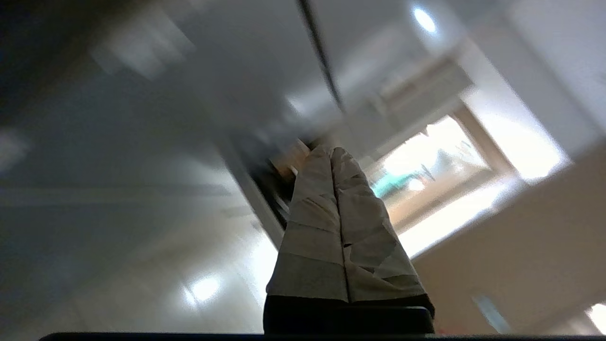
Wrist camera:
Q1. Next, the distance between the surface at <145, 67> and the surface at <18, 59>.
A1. The surface at <145, 67> and the surface at <18, 59> are 9.3 centimeters apart.

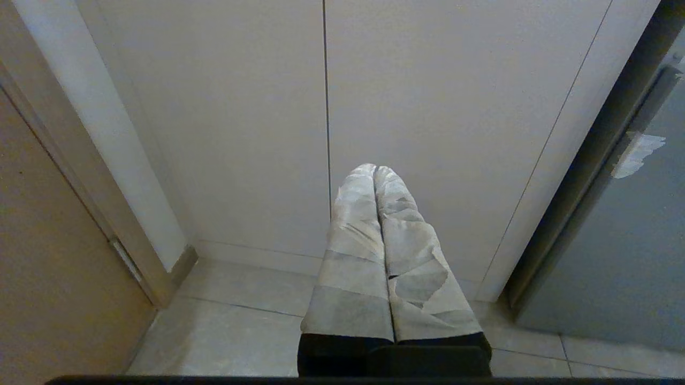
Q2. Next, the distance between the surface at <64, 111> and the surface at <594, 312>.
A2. The surface at <64, 111> and the surface at <594, 312> are 158.2 centimeters apart.

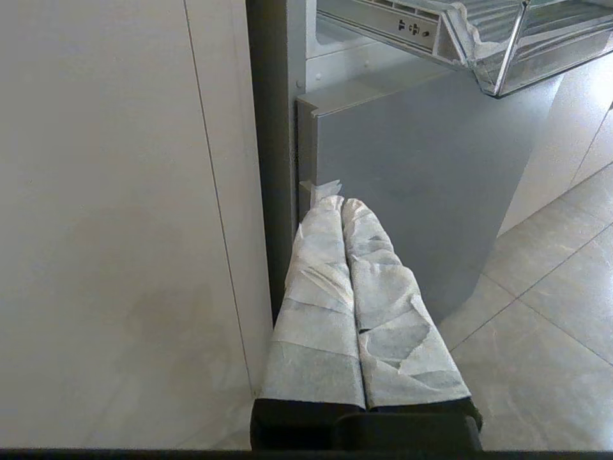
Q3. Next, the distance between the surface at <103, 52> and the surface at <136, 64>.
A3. The surface at <103, 52> and the surface at <136, 64> are 3.5 centimeters apart.

